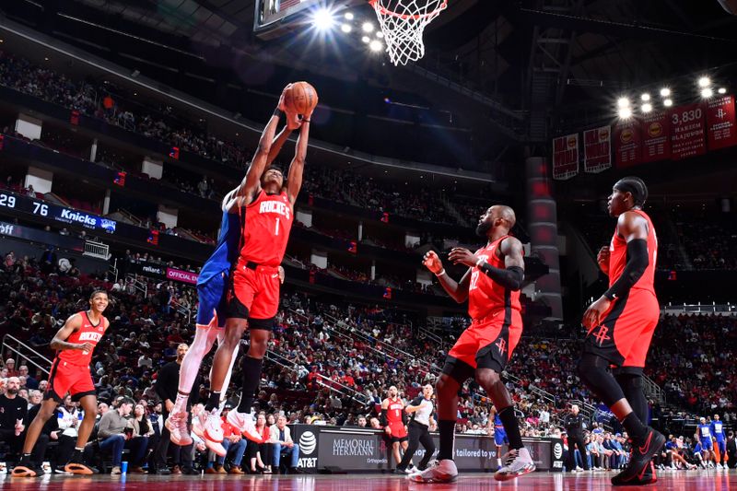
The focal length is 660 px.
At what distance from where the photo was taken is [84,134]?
26125 millimetres

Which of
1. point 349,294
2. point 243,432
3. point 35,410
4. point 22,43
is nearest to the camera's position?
point 243,432

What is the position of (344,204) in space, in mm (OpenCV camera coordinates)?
(-1181, -2005, 32156)

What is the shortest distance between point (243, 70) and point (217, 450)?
96.7 ft

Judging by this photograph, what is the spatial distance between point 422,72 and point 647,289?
2545 cm

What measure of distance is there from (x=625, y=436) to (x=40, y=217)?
66.6ft

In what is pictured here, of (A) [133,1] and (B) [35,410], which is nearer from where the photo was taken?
(B) [35,410]

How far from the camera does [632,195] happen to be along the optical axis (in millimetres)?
5008

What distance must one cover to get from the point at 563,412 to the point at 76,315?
68.0ft

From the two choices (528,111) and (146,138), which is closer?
(146,138)

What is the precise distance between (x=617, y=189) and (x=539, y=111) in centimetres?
3026

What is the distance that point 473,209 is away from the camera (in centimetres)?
3691

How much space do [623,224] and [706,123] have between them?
2787 cm

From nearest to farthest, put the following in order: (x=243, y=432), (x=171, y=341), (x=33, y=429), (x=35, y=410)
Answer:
1. (x=243, y=432)
2. (x=33, y=429)
3. (x=35, y=410)
4. (x=171, y=341)

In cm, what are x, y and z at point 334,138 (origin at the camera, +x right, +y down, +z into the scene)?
(-176, -559, 3478)

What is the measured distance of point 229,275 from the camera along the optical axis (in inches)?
192

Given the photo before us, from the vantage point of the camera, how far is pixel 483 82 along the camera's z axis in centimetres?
3388

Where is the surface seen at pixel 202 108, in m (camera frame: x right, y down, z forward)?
(-7.31, -6.03, 29.22)

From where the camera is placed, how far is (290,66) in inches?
1331

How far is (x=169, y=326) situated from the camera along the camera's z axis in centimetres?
1859

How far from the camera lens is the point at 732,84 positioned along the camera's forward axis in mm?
28875

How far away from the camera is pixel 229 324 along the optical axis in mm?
4742

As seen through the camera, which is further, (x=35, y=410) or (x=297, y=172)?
(x=35, y=410)
